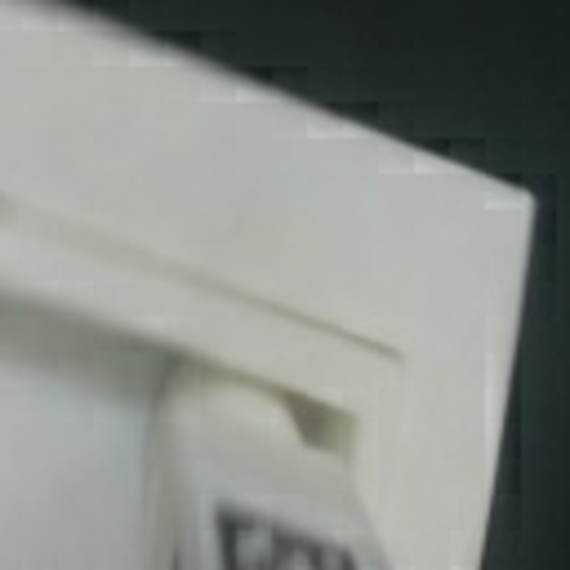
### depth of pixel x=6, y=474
5.6 inches

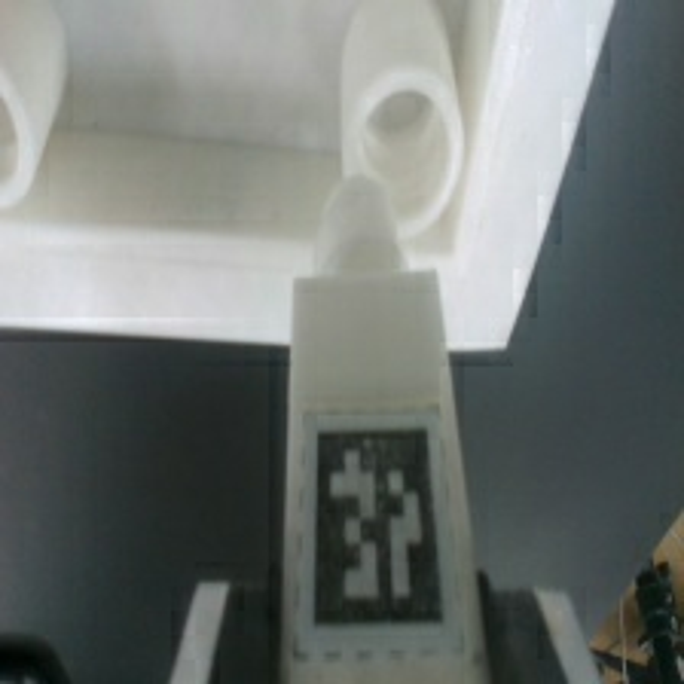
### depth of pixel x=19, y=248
5.5 inches

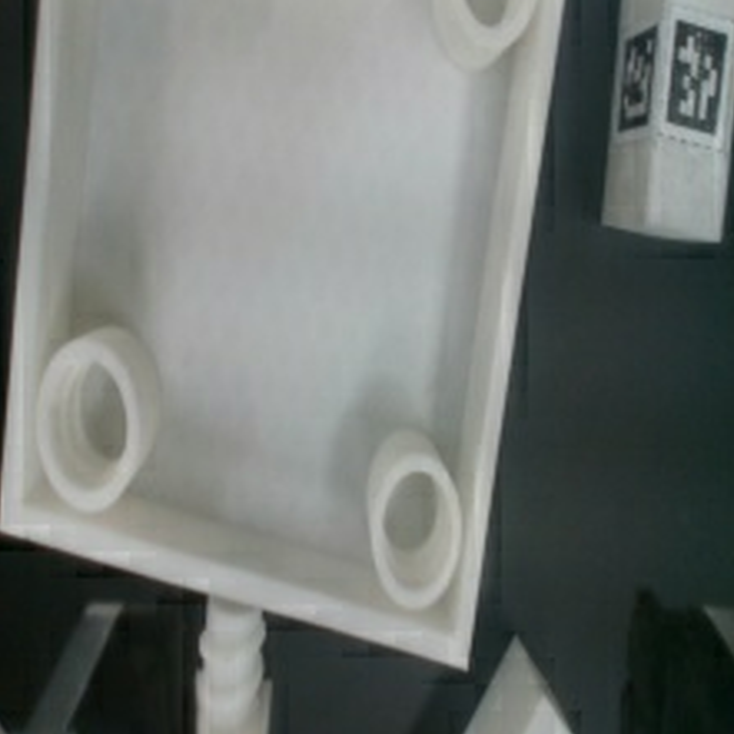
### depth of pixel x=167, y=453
8.0 inches

